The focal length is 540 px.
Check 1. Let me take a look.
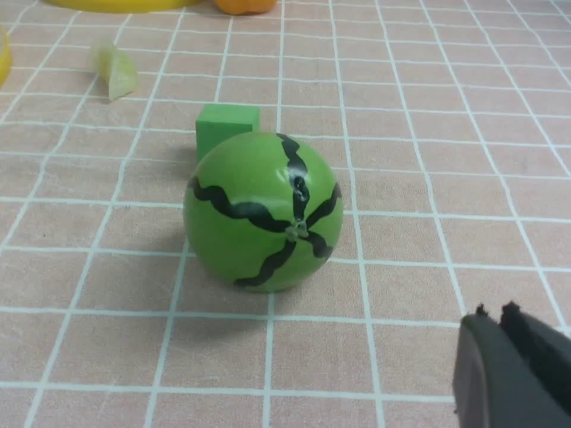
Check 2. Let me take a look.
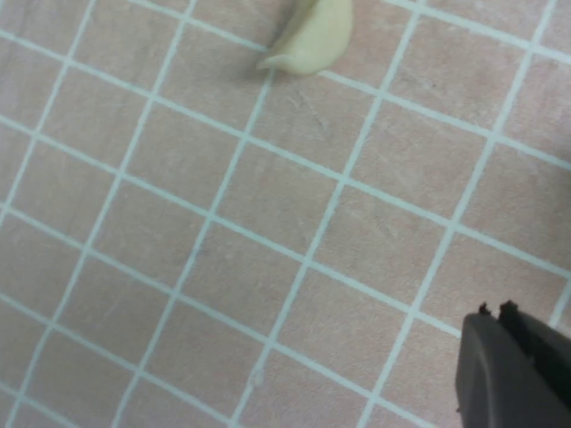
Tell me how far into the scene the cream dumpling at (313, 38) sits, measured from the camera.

23.5 centimetres

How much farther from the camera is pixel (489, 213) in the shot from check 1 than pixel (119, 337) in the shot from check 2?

8.3 centimetres

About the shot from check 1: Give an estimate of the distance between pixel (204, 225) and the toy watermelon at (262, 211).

2.8 centimetres

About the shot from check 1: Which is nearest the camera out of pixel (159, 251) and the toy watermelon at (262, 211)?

The toy watermelon at (262, 211)

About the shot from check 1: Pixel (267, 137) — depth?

25.0 centimetres

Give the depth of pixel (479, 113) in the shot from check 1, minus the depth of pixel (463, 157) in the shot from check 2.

19.2 centimetres

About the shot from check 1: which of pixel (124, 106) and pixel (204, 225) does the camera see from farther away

Pixel (124, 106)

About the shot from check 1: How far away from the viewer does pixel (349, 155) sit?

37.0 centimetres

